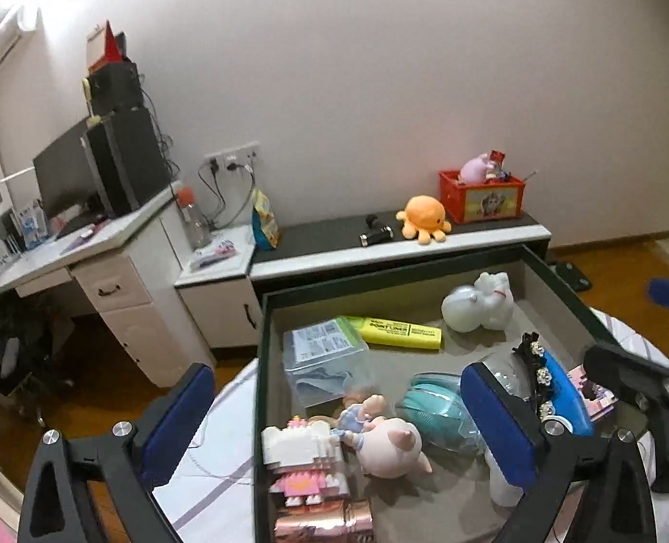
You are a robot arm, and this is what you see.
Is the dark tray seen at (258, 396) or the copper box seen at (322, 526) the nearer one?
copper box

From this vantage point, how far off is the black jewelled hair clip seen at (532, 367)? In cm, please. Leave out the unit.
18

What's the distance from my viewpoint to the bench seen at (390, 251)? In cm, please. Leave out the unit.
98

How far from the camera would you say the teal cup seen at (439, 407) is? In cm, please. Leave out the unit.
16

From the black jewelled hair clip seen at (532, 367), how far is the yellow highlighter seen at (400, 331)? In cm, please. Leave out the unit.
12

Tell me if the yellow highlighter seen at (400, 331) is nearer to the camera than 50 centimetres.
Yes.

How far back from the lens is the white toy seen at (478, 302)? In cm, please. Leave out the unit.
24

